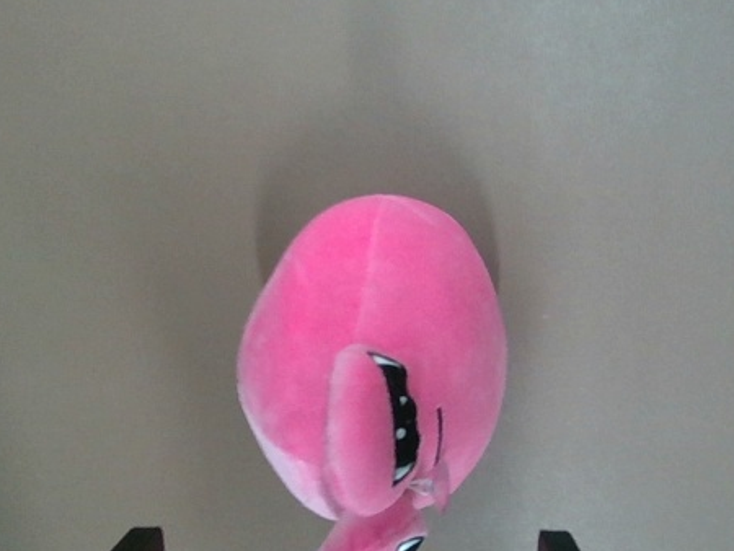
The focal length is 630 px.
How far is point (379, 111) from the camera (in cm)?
36.9
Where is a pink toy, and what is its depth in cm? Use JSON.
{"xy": [374, 349], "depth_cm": 25.4}
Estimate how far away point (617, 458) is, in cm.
41.1
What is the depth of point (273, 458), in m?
0.318
